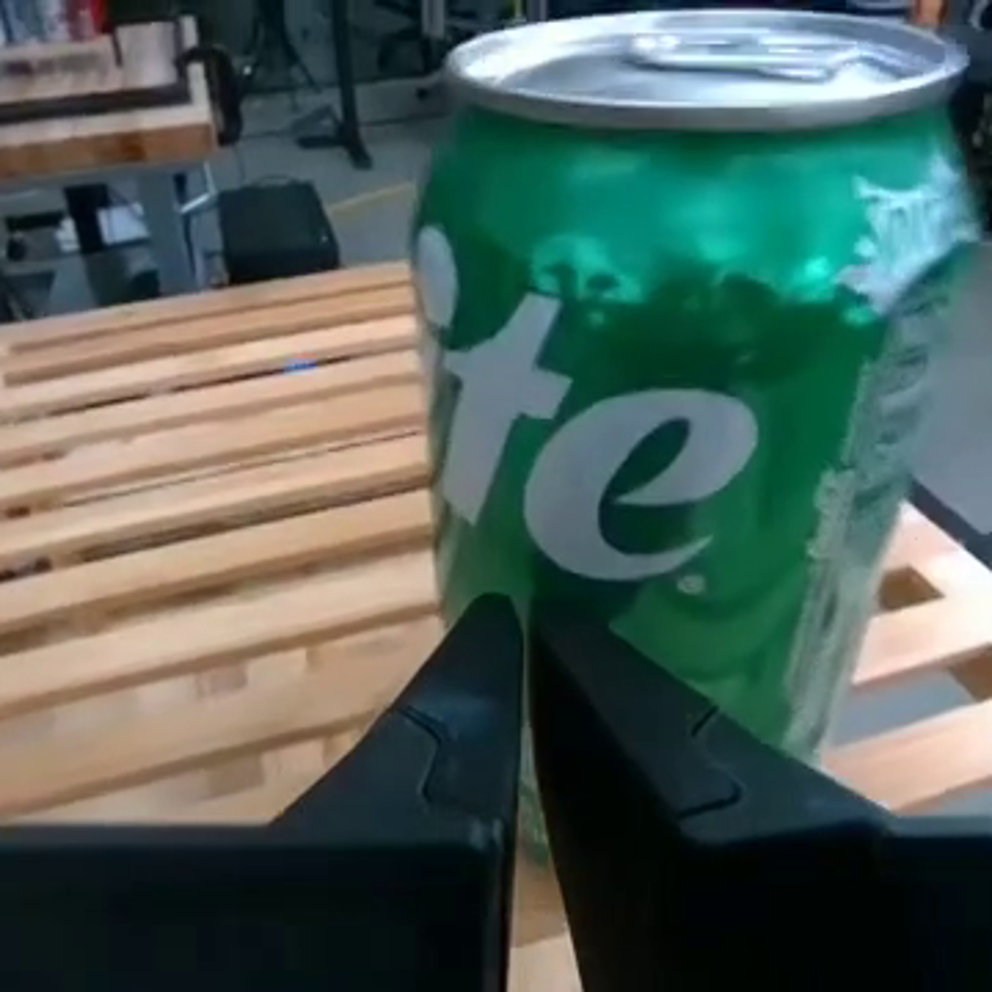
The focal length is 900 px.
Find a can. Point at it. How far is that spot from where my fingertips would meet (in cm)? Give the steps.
Where the fingertips would meet: at (543, 641), depth ≈ 10.9 cm
Can: at (695, 232), depth ≈ 9.3 cm
Forward = object depth − fingertip depth = 9.3 − 10.9 = -1.6 cm
Right of the fingertips ≈ 1.4 cm
Down from the fingertips ≈ -4.5 cm
Straight-line distance = √(forward² + right² + down²) = √((-1.6)² + 1.4² + (-4.5)²) = 5.0 cm
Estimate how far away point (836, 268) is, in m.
0.09
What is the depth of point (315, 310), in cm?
34.0
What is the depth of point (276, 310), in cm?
34.1
